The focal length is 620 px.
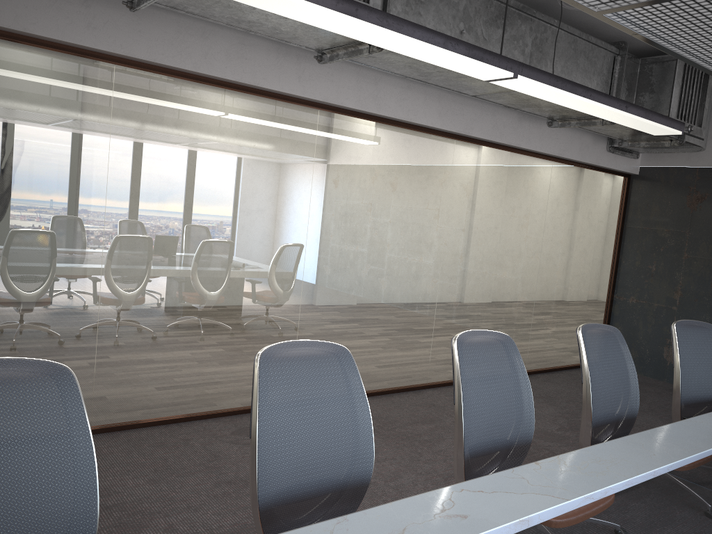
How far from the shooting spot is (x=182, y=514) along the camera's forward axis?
3.18 metres

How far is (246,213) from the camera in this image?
4.56 meters

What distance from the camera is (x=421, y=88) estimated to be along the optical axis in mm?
5268

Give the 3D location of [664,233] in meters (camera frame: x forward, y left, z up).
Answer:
(7.37, -3.69, 0.40)

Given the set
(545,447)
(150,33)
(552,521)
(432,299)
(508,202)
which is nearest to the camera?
(552,521)

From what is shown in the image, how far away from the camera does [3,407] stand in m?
1.54

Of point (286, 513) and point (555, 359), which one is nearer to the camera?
point (286, 513)

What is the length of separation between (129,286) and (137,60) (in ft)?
4.77

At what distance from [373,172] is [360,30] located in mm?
2479

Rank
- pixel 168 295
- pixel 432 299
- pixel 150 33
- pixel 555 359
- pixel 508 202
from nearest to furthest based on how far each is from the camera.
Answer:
pixel 150 33 < pixel 168 295 < pixel 432 299 < pixel 508 202 < pixel 555 359

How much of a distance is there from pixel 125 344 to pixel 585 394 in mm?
2894

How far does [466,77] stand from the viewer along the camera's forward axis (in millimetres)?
4446

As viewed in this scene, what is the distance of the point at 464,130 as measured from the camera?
223 inches

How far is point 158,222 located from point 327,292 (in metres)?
1.54

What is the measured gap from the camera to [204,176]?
432cm

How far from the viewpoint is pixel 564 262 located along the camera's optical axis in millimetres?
7127

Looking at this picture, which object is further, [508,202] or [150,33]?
[508,202]

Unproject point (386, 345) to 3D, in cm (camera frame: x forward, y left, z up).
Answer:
(560, -28, -72)

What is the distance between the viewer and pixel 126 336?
4.14 metres

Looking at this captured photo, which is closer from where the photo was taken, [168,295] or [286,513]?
[286,513]

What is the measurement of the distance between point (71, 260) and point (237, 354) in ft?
4.56

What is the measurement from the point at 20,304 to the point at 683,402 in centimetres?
406

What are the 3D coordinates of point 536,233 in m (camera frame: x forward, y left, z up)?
(6.73, -1.97, 0.37)
